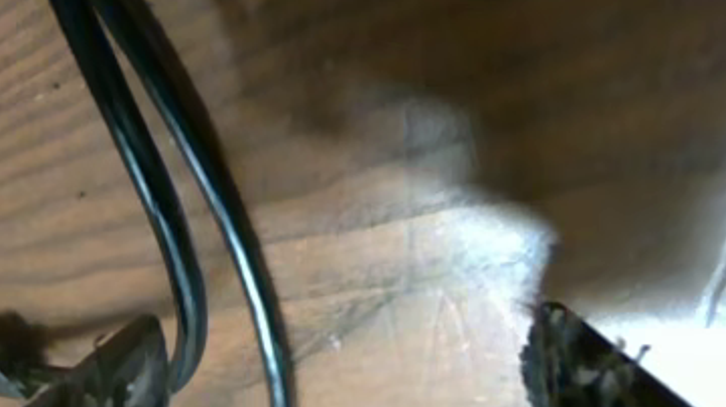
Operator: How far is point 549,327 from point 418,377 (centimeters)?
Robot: 3.5 cm.
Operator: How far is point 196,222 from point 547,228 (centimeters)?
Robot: 6.2 cm.
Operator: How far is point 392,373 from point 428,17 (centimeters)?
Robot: 6.7 cm.
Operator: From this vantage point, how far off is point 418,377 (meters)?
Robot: 0.121 m.
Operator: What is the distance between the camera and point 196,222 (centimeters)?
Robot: 12.0 cm.
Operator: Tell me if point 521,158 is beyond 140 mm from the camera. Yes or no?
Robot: No.
